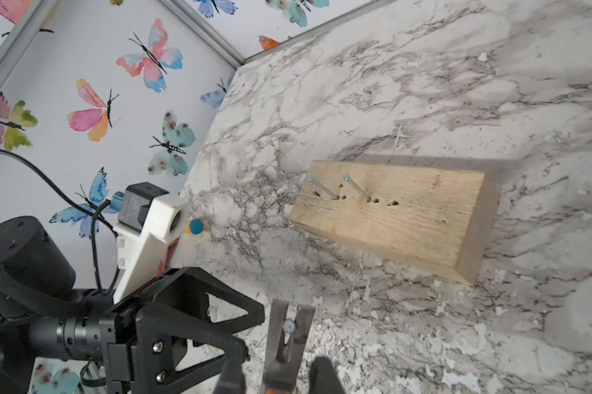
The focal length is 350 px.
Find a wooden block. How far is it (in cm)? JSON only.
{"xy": [432, 231], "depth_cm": 28.5}
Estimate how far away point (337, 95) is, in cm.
52.5
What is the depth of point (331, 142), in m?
0.490
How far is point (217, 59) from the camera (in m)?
0.888
